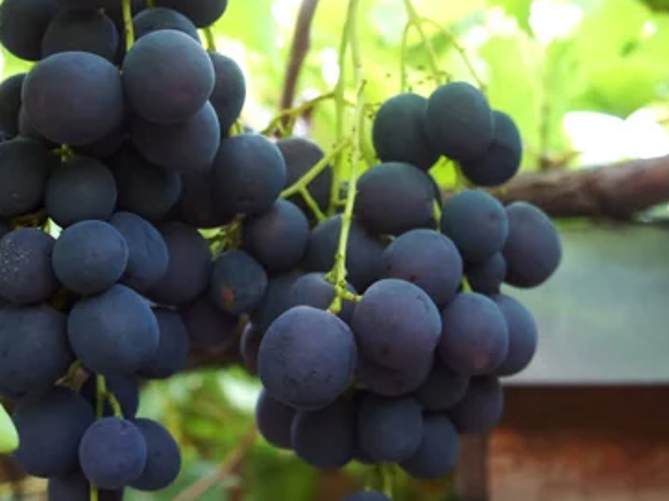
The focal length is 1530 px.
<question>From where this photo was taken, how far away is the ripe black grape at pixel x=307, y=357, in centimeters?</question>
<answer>Approx. 34.6 centimeters.</answer>
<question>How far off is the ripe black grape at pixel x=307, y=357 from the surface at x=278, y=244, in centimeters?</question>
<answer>Approx. 5.0 centimeters.</answer>
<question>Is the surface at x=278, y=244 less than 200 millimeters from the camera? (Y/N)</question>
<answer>N.</answer>
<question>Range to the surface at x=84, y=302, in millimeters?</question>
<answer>Approx. 348 millimeters.</answer>
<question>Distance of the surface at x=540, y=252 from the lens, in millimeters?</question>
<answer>Approx. 423 millimeters.</answer>
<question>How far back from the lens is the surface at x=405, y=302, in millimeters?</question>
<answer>Approx. 358 millimeters.</answer>
